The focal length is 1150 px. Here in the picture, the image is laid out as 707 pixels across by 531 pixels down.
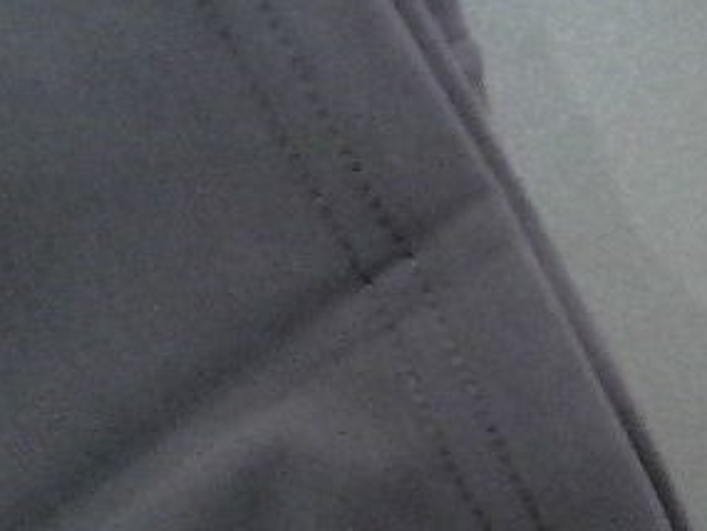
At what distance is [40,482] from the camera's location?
14.7 centimetres

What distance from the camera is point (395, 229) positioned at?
14.5cm

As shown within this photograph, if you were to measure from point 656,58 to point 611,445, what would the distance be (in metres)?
0.05

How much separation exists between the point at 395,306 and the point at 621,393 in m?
0.03

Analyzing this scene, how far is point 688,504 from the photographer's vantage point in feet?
0.47

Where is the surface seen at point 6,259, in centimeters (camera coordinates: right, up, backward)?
(-4.4, 0.0, -15.3)

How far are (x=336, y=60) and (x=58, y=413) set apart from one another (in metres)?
0.06

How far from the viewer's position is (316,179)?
148 mm

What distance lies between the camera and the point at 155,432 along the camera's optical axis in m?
0.15

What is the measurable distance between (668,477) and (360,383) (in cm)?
4.1

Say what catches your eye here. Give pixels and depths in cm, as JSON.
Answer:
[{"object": "hem", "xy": [497, 517], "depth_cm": 13.8}]

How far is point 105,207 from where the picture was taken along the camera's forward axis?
0.497 feet

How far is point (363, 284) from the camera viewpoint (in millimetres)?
145

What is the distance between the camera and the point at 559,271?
14.5 cm

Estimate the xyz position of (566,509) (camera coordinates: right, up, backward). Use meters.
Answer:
(0.026, -0.030, -0.137)
